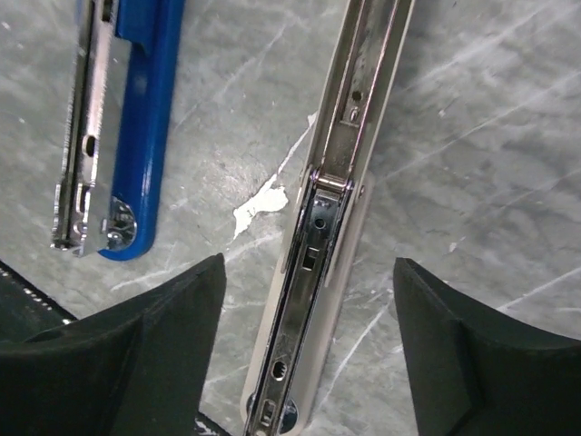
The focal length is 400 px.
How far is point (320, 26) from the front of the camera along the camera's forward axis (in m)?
0.165

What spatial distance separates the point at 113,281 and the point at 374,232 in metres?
0.144

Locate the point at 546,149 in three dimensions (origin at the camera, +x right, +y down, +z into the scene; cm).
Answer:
(10.6, -2.8, 15.2)

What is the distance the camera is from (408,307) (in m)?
0.116

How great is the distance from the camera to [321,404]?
0.208m

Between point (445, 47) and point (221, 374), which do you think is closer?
point (445, 47)

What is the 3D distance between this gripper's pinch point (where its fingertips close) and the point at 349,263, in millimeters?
42

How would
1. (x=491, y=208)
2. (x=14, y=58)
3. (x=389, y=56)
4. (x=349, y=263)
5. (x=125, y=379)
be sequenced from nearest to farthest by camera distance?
(x=125, y=379) → (x=389, y=56) → (x=491, y=208) → (x=349, y=263) → (x=14, y=58)

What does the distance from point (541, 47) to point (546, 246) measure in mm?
82

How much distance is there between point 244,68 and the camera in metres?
0.177

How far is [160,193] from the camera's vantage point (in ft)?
0.665

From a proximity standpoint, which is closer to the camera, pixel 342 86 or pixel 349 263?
pixel 342 86

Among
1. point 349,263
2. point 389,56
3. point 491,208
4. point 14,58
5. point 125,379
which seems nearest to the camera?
point 125,379

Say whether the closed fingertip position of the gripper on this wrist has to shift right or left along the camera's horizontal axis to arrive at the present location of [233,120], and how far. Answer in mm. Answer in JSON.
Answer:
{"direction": "left", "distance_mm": 34}

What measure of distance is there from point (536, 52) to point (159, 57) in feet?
0.516

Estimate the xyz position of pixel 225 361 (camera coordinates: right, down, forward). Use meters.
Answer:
(-0.035, 0.078, 0.217)

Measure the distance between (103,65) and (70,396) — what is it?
14.2 centimetres

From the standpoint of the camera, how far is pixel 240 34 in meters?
0.174

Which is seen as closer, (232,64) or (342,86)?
(342,86)

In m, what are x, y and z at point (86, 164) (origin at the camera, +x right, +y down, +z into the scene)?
(-0.087, -0.023, 0.176)

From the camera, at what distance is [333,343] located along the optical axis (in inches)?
7.80

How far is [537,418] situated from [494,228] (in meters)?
0.128

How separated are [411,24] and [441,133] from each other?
0.151 feet

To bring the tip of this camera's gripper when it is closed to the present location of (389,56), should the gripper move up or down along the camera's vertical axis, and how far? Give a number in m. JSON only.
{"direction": "up", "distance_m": 0.075}

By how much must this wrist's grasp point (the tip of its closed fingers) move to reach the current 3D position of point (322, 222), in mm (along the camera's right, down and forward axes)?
(5, -16, 10)

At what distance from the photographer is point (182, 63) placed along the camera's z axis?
0.184 meters

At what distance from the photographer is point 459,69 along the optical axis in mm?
154
